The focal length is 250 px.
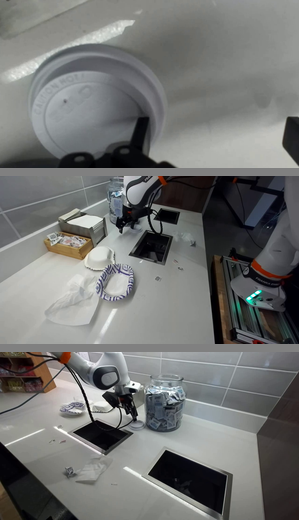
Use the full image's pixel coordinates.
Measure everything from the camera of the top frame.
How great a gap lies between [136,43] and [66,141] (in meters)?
0.081

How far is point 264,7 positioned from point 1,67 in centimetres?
16.0

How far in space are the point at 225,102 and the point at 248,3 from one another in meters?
0.065

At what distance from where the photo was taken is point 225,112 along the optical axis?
0.170 m

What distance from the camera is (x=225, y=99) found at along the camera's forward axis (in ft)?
0.542

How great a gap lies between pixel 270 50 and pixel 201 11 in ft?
0.162

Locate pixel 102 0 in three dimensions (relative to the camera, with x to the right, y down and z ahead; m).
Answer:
(-0.025, -0.045, 0.140)

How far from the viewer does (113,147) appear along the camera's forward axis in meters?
0.167

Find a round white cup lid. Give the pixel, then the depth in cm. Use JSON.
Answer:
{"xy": [86, 107], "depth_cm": 15.6}

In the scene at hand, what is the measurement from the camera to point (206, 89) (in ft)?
0.532

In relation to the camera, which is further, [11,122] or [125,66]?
[11,122]

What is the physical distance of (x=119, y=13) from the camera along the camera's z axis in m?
0.143

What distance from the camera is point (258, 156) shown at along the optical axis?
188 mm

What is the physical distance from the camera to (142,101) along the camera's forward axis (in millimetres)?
152

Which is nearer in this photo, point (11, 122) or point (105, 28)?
point (105, 28)

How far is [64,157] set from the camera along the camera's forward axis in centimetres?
11.0

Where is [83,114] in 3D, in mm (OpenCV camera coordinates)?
(-41, 19, 159)
